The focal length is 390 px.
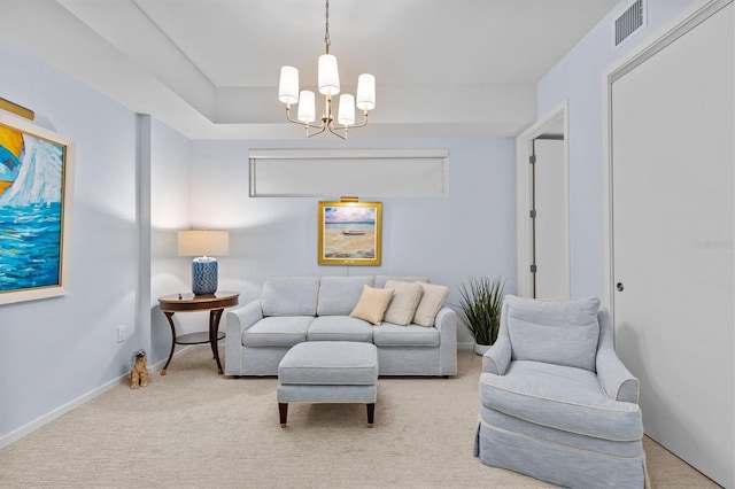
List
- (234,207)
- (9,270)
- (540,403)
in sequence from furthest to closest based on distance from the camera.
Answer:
1. (234,207)
2. (9,270)
3. (540,403)

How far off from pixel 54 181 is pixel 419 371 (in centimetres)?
310

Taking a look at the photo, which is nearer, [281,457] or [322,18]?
[281,457]

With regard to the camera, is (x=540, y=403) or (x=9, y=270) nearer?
(x=540, y=403)

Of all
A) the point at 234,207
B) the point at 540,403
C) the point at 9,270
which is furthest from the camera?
the point at 234,207

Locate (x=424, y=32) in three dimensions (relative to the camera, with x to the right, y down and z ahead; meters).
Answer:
(0.43, -1.59, 2.89)

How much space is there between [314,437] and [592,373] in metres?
1.70

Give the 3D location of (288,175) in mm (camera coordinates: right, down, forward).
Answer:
(-913, -806, 4469)

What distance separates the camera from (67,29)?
228 centimetres

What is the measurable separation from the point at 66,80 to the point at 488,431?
3.57m

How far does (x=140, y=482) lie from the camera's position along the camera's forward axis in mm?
1921

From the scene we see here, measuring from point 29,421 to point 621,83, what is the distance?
4.37 metres

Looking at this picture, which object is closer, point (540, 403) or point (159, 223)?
point (540, 403)

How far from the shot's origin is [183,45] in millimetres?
3049

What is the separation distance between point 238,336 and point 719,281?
3.32 meters

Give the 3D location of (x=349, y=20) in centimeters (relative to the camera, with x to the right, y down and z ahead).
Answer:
(-13, -158, 271)

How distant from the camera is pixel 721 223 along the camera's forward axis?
1.84 m

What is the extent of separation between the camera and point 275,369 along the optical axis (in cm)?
341

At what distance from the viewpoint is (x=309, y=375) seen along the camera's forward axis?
2490mm

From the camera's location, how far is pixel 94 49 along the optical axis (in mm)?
2426

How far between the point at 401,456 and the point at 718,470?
1.54 metres

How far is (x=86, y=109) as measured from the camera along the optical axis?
2918mm

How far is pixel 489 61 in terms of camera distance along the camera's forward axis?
338cm
